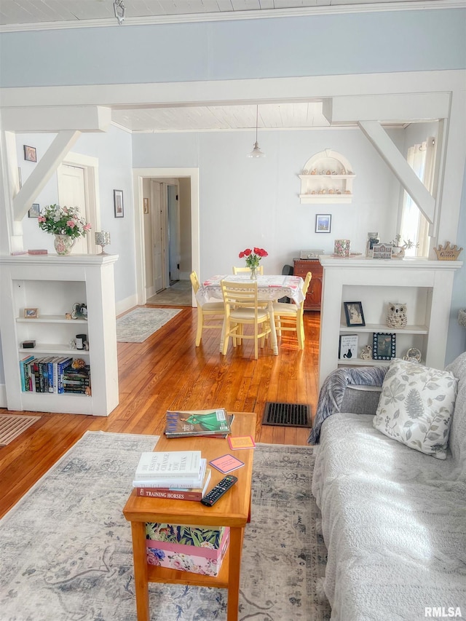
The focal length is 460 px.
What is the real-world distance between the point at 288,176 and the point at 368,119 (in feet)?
13.6

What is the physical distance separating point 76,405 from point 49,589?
1.79 metres

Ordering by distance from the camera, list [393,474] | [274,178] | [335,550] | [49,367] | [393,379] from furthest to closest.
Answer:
[274,178]
[49,367]
[393,379]
[393,474]
[335,550]

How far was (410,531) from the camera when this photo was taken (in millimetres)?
1625

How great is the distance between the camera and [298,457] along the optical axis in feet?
9.58

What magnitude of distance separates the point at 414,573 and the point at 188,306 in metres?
6.35

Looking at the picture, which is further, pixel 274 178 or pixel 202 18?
pixel 274 178

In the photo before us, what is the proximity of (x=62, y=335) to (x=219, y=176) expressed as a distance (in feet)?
14.0

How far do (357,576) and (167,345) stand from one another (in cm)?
411

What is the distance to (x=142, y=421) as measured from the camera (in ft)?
11.3

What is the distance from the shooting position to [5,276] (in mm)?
3463

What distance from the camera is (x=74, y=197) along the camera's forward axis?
5.67m

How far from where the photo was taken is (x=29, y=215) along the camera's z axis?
4.43 meters

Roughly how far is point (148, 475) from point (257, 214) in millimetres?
5969

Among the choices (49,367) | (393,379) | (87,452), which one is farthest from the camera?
(49,367)

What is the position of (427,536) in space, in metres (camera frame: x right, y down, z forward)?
(0.68, 0.79, 1.61)

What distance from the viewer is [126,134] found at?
7.00m

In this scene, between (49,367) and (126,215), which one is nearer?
(49,367)

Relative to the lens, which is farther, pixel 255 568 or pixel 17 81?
pixel 17 81

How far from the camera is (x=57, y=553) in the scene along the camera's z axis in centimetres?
209

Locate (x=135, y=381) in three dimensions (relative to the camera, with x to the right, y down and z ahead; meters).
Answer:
(-0.89, 0.66, 4.22)

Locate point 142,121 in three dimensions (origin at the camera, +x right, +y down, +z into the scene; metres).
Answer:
(-1.26, -2.64, 6.41)

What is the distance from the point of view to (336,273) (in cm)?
309
